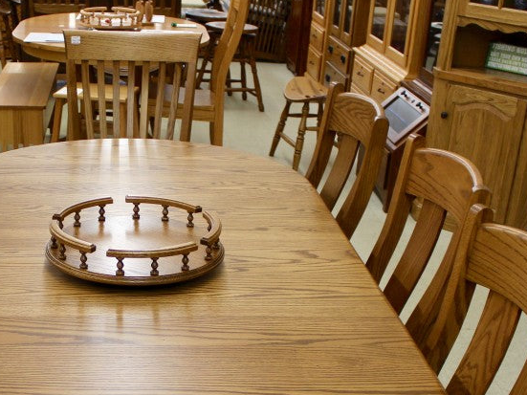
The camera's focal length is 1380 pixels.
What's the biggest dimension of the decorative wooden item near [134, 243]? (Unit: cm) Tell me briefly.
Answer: Tip to tip, the decorative wooden item near [134, 243] measures about 37 centimeters.
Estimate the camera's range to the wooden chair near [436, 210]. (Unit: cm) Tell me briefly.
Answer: The z-distance from the camera to the wooden chair near [436, 210] is 310 centimeters.
